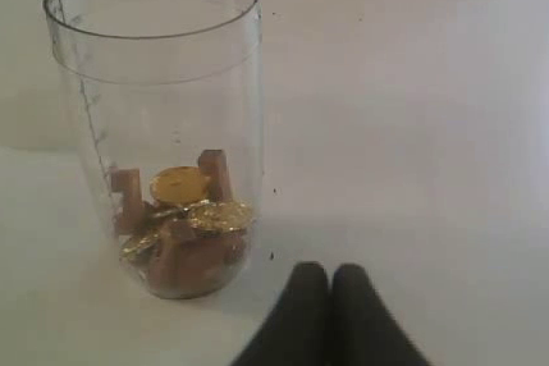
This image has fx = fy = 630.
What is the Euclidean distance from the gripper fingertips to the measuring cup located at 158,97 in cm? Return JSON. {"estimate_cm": 16.0}
